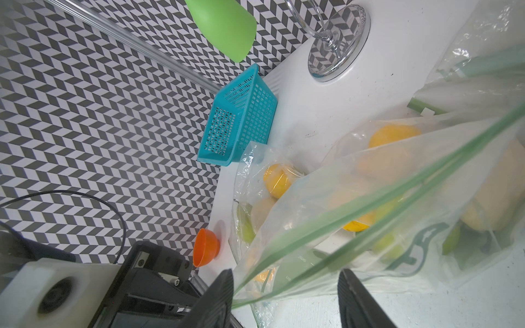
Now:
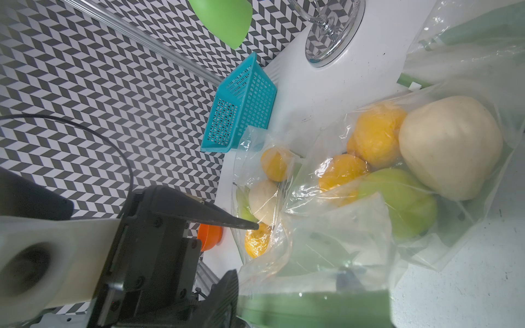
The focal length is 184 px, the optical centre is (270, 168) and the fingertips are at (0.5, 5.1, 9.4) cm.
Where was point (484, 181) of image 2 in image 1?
[514, 212]
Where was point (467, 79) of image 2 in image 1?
[484, 110]
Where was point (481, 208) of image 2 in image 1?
[507, 238]
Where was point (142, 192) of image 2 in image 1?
[141, 243]
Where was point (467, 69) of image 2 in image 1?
[483, 100]
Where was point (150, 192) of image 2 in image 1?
[148, 244]
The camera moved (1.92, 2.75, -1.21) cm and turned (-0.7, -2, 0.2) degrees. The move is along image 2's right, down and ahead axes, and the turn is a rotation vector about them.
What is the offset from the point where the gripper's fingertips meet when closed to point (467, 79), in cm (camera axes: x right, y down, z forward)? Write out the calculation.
In image 1: (484, 110)
Lens distortion: small
With the camera's turn undone = (484, 110) rotated by (0.7, 2, -0.2) degrees = (500, 104)
Disparity in x = 500 - 467 = 33 px
Pixels from centre = 500 - 270 = 230 px
Depth = (focal length * move right - pixels from centre * move ahead) / disparity = (184 * 1.92 - 230 * (-1.21)) / 33 = (353.28 - (-278.3)) / 33 = 631.58 / 33 = 19.1 cm
Right of the camera: about 20.5 cm
Down from the camera: about -8.7 cm
From the fingertips = (right, down, depth) - fingertips = (20.5, -8.7, 19.1) - (0.5, 5.1, 9.4) = (20.0, -13.8, 9.7) cm
Between the fingers? no
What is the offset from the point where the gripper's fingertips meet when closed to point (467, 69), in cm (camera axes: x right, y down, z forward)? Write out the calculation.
In image 1: (483, 100)
Lens distortion: small
With the camera's turn undone = (483, 100) rotated by (0.7, 2, -0.2) degrees = (499, 94)
Disparity in x = 499 - 467 = 32 px
Pixels from centre = 499 - 270 = 229 px
Depth = (focal length * move right - pixels from centre * move ahead) / disparity = (184 * 1.92 - 229 * (-1.21)) / 32 = (353.28 - (-277.09)) / 32 = 630.37 / 32 = 19.7 cm
Right of the camera: about 21.1 cm
Down from the camera: about -10.0 cm
From the fingertips = (right, down, depth) - fingertips = (21.1, -10.0, 19.7) - (0.5, 5.1, 9.4) = (20.6, -15.1, 10.3) cm
Between the fingers? no
